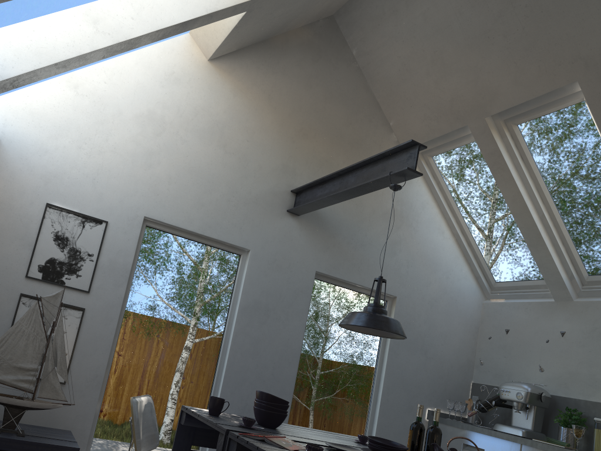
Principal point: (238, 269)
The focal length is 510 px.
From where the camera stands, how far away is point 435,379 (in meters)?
5.29

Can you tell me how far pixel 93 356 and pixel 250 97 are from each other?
8.71ft

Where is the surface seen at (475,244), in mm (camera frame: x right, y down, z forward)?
(2560, -265, 5502)

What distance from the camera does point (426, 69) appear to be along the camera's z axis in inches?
182

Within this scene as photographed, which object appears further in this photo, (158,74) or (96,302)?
(158,74)

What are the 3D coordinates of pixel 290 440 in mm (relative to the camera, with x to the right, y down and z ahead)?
(273, 901, 2702)

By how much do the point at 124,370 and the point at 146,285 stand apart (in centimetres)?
71

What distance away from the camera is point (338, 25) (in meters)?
5.13

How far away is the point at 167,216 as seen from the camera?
4.26 meters

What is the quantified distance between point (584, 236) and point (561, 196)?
0.41 metres

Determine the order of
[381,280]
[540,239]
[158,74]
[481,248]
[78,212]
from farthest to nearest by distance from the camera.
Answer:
[481,248], [540,239], [158,74], [78,212], [381,280]

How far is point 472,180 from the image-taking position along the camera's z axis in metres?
5.11

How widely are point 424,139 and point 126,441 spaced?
13.0ft

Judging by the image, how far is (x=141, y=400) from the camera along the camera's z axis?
3.20m

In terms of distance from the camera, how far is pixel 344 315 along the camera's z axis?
16.4 feet

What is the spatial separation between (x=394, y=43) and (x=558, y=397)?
11.6 ft

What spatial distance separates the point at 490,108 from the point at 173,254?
2.97m

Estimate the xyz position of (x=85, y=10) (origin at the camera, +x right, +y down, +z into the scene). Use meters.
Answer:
(-0.90, -1.56, 3.11)

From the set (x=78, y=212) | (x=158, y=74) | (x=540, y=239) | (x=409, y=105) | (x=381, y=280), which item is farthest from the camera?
(x=409, y=105)

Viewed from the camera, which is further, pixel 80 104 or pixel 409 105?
pixel 409 105

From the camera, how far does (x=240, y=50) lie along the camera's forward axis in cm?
466

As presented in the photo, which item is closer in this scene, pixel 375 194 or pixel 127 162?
pixel 127 162

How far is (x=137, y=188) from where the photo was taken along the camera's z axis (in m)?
4.17
